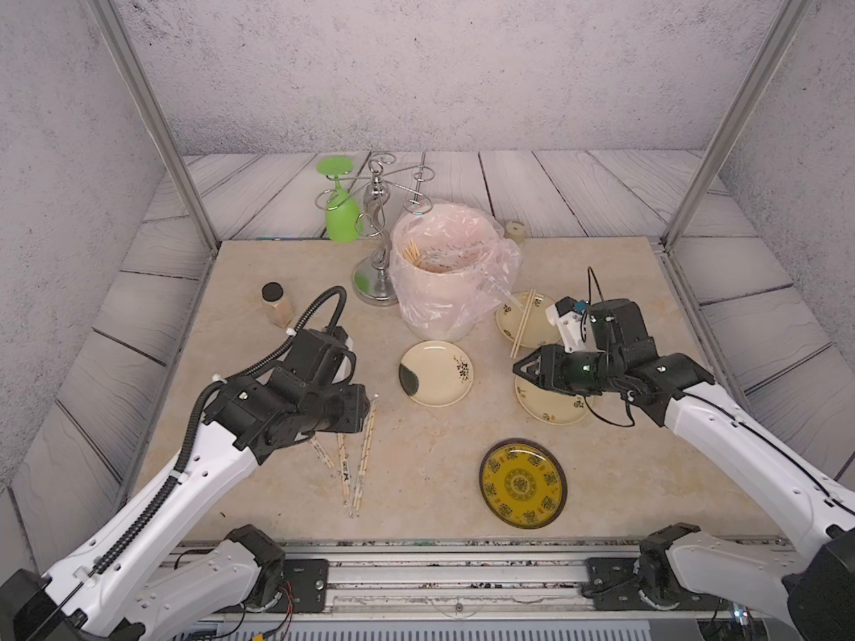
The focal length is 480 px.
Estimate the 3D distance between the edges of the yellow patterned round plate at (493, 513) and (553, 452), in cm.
15.1
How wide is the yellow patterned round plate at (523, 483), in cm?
14.9
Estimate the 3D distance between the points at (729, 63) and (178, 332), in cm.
128.0
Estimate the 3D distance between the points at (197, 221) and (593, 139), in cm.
94.9
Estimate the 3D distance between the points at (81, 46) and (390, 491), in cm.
91.0
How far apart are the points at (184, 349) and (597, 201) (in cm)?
102.4
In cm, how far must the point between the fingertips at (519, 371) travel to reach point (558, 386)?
10.8
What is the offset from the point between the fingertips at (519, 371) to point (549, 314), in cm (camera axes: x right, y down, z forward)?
4.2, -9.6, -2.8
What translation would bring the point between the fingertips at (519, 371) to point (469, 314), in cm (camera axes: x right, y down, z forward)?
-7.4, -8.9, 7.7
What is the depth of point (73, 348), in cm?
76.4
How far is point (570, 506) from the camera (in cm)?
82.7
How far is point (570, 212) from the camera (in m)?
1.213
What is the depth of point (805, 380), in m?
0.858
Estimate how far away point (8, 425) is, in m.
0.645
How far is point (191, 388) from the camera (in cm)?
97.5
